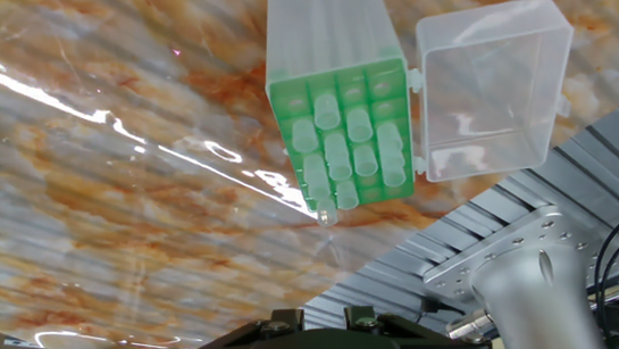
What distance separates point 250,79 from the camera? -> 18.5 inches
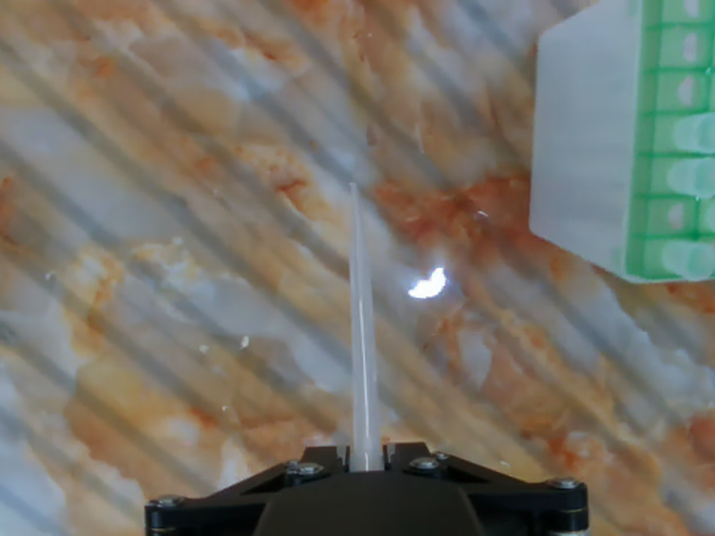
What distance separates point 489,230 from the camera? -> 16.4 inches
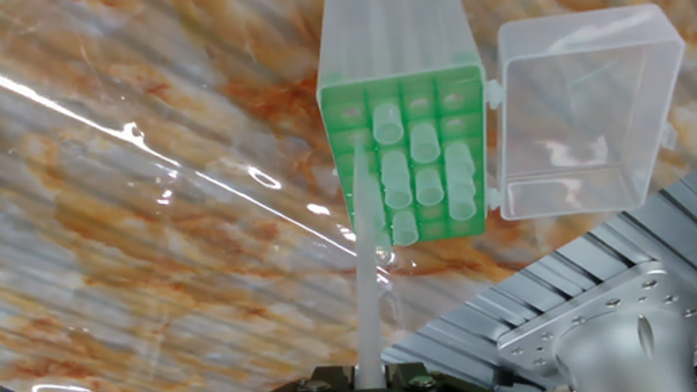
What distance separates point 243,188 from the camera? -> 21.8 inches
